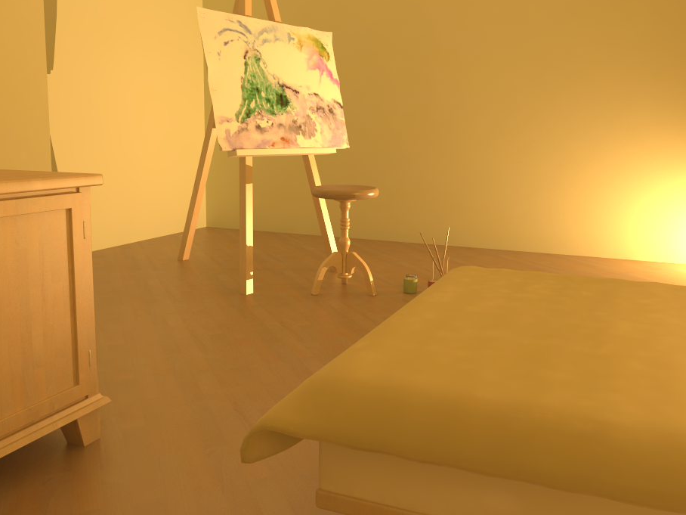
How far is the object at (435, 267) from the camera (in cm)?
371.6
